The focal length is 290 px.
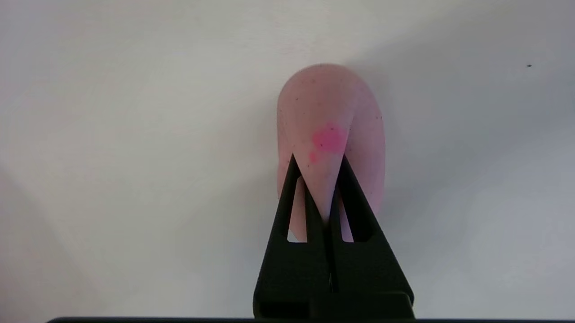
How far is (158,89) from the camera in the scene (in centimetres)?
15.5

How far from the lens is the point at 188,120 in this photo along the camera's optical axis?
0.532ft

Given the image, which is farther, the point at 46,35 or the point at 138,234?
the point at 138,234

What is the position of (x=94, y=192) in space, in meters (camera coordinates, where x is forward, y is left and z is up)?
(0.166, 0.098, -0.012)

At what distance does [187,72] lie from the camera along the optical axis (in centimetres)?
15.5

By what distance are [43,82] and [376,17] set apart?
0.611 feet

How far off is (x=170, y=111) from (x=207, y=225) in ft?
0.239

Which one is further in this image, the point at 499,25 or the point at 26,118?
the point at 499,25

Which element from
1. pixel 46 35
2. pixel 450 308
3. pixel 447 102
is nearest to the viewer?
pixel 46 35

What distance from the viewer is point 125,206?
6.73 inches

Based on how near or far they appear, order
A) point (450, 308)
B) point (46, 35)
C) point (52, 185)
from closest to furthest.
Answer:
point (46, 35)
point (52, 185)
point (450, 308)

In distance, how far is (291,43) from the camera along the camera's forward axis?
15.8 cm

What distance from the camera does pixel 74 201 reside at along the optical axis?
16.5 centimetres

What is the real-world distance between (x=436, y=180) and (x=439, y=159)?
0.050ft

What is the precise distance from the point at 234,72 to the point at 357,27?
75 mm

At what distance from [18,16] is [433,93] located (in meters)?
0.237

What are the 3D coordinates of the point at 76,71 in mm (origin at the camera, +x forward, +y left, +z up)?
(147, 98, 53)

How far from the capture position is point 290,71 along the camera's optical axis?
162 millimetres

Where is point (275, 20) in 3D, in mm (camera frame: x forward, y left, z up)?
(153, -8, 82)

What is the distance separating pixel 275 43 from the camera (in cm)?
15.7

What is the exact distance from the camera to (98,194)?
166 millimetres

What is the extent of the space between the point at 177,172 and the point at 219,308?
104 mm
